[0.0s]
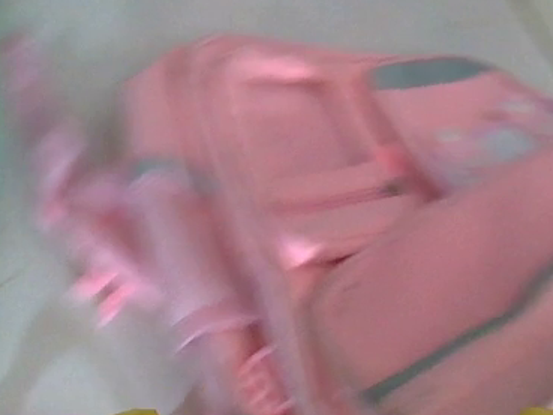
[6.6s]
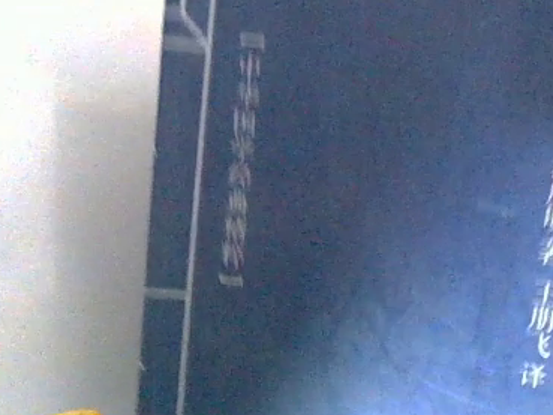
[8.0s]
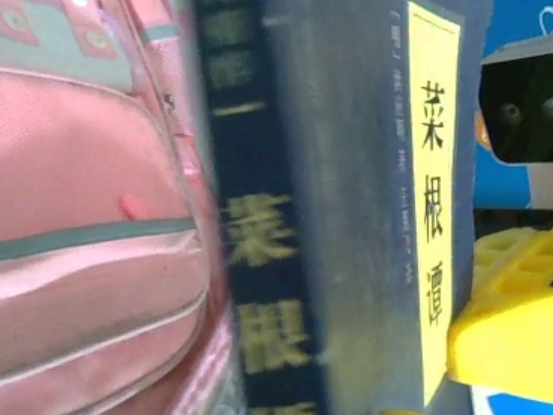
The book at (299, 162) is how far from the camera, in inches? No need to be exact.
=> 2 inches
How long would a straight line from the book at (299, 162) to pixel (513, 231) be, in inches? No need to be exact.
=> 7 inches
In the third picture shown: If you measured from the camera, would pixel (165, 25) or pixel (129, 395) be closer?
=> pixel (129, 395)
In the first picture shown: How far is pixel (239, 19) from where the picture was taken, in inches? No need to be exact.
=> 19 inches
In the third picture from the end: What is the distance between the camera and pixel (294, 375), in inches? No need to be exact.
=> 12 inches
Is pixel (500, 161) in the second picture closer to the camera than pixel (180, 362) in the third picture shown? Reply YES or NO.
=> YES
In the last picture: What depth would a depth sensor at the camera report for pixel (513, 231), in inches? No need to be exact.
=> 8 inches
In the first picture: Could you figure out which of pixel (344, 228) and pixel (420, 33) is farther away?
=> pixel (420, 33)
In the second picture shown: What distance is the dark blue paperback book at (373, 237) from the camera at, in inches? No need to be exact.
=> 4 inches
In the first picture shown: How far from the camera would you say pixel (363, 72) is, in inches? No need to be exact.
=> 17 inches
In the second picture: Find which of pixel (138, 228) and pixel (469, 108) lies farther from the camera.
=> pixel (138, 228)
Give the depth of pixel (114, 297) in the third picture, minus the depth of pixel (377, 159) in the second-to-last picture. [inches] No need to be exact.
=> 8 inches
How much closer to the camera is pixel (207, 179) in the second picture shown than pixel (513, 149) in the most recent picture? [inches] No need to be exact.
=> 4 inches
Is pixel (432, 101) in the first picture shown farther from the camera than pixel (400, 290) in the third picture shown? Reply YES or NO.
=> YES
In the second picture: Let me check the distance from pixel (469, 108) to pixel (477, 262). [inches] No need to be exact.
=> 1 inch
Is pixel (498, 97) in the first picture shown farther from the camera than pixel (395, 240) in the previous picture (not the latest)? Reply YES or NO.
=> YES
